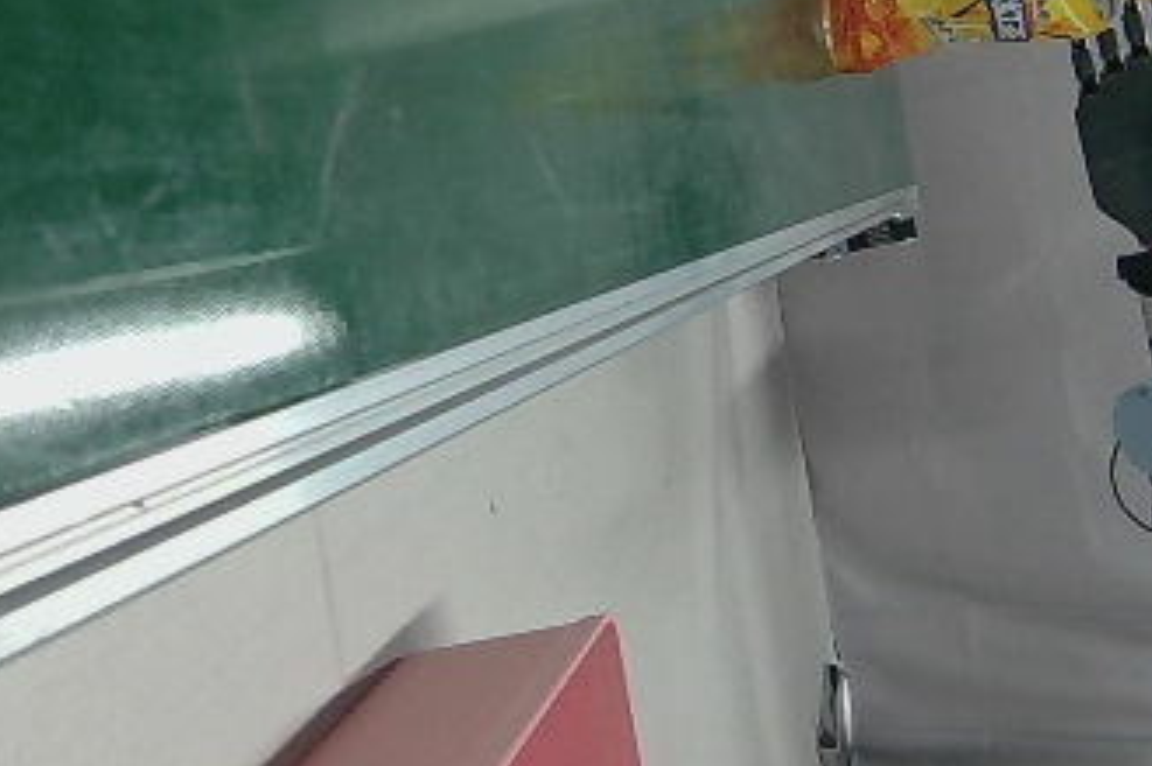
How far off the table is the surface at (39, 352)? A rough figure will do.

0 millimeters.

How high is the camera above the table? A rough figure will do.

125 millimeters.

